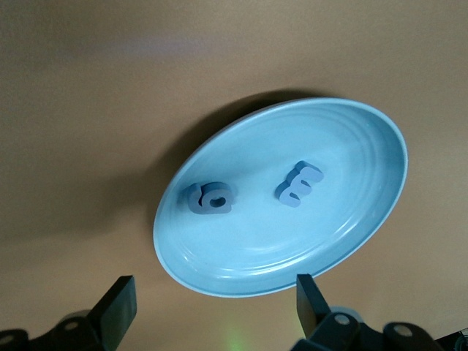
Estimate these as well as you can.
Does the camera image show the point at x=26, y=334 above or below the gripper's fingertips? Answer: below
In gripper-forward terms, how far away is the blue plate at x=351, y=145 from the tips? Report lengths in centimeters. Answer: 5.4 centimeters
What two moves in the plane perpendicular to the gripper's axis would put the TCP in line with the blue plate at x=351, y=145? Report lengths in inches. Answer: right by 3.8 inches and up by 3.0 inches
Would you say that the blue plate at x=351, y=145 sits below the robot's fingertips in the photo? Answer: no
